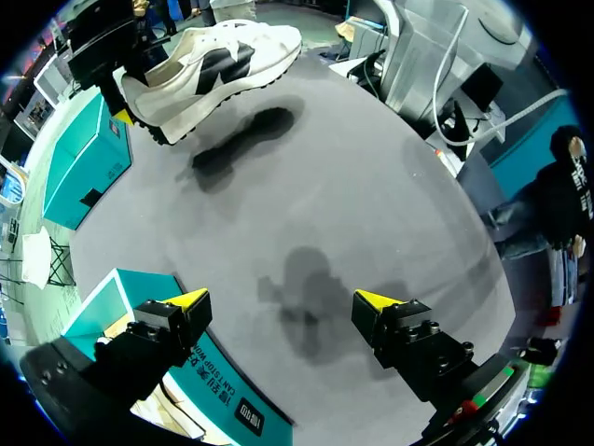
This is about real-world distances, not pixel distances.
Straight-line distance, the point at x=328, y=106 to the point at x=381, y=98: 0.52 metres.
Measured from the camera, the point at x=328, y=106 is 0.41 metres away.
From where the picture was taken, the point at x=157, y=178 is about 0.34 metres away.
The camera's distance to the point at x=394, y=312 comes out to 0.07 metres.
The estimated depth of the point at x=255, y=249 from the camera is 0.31 metres.
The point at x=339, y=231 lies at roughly 0.33 metres from the camera.
